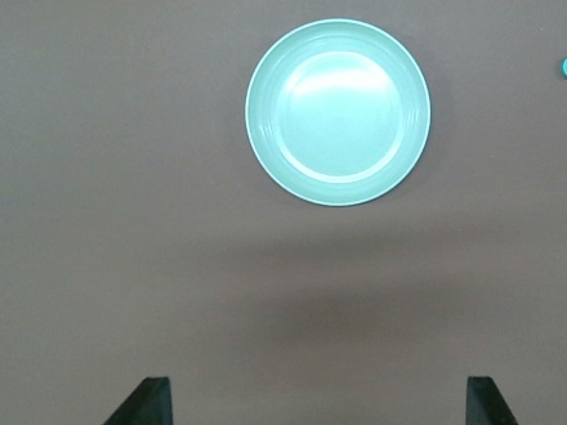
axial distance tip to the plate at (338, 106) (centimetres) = 39.8
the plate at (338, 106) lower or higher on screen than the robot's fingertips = higher
